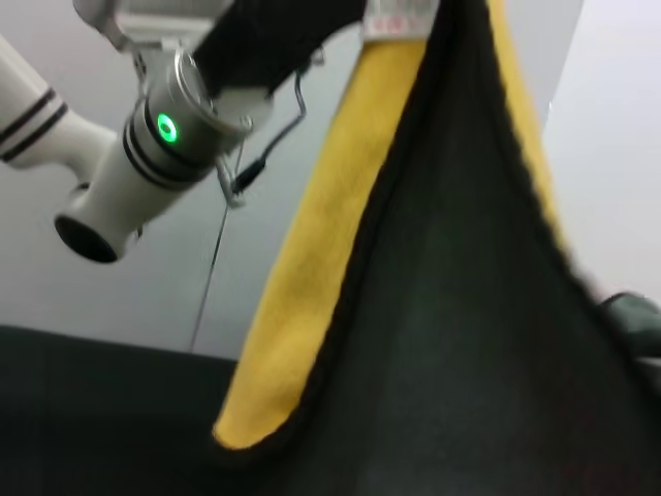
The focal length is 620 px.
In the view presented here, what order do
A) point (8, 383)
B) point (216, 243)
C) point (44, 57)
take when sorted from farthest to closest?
1. point (216, 243)
2. point (44, 57)
3. point (8, 383)

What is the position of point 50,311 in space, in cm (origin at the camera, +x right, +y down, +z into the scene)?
(-32.1, 6.8, 70.5)

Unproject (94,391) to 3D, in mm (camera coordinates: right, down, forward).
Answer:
(-221, 127, 574)

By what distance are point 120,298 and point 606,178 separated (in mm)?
584

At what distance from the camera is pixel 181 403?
1.955ft

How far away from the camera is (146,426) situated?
1.754ft

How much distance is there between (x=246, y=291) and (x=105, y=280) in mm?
162

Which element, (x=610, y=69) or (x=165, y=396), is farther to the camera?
(x=610, y=69)

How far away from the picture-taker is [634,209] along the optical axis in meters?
0.70

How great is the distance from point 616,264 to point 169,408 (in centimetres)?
49.7

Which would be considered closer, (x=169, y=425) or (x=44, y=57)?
(x=169, y=425)

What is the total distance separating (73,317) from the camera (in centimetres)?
71.4

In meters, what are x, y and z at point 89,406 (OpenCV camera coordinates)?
(-0.213, 0.133, 0.541)

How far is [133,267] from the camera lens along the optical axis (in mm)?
724

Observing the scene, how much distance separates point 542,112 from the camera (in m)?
0.85

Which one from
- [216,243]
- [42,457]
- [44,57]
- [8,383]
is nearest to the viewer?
[42,457]

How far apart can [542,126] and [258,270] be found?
0.43 meters

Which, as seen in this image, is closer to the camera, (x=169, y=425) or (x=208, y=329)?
(x=169, y=425)

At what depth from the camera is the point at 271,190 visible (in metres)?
0.76

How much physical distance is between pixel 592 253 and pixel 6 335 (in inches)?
25.39

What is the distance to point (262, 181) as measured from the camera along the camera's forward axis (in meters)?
0.75

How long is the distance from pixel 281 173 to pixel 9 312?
338 millimetres

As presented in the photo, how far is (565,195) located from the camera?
795mm
